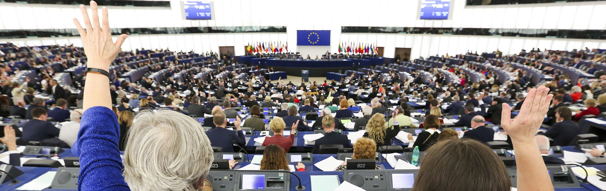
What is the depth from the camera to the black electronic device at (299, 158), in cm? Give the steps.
Edges: (286, 158), (313, 158)
Physical size across the line of sight ≈ 36.6 cm
Apparent size = 313 − 286 = 27 px
Focal length ≈ 260 px
Distance from the camera = focal length × physical size / apparent size = 260 × 36.6 / 27 = 352.4 cm
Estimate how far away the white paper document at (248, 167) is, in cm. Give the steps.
Edges: (236, 169), (260, 169)
Physical size across the line of sight ≈ 30.6 cm
Apparent size = 260 − 236 = 24 px
Distance from the camera = focal length × physical size / apparent size = 260 × 30.6 / 24 = 331.5 cm
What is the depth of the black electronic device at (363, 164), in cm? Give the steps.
Edges: (346, 164), (376, 164)
Physical size across the line of sight ≈ 32.3 cm
Apparent size = 376 − 346 = 30 px
Distance from the camera = focal length × physical size / apparent size = 260 × 32.3 / 30 = 279.9 cm
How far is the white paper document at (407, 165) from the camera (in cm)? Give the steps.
Edges: (394, 167), (418, 167)
Physical size across the line of sight ≈ 31.7 cm
Apparent size = 418 − 394 = 24 px
Distance from the camera = focal length × physical size / apparent size = 260 × 31.7 / 24 = 343.4 cm
